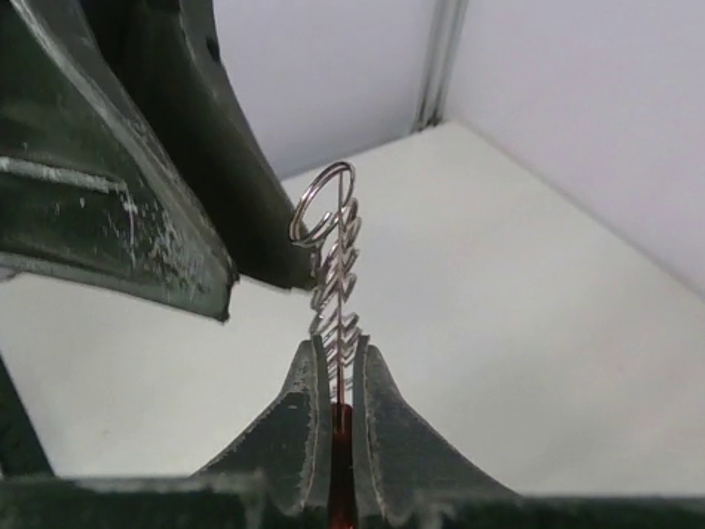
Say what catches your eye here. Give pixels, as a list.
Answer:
- silver wire rings (334, 278)

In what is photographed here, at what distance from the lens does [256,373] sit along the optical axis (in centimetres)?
62.6

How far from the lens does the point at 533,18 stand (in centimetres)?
82.2

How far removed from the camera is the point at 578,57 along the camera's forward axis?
790 millimetres

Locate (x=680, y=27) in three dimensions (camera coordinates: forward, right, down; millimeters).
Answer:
(680, 346, -250)

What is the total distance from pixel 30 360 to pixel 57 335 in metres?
0.036

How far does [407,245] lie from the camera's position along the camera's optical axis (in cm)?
78.0

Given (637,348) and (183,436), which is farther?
(637,348)

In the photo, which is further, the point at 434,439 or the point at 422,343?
the point at 422,343

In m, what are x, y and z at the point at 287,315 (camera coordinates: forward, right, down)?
(0.682, -0.070, 0.055)

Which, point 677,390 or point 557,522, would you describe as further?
point 677,390

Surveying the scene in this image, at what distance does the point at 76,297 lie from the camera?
26.49 inches

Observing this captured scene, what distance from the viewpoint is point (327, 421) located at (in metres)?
0.097

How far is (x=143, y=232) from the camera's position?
14.5 centimetres

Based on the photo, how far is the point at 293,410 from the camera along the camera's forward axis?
101 mm

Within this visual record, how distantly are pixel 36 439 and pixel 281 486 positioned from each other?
22.39 inches

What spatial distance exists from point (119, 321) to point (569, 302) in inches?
19.55

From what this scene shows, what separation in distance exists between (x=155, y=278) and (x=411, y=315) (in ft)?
1.858
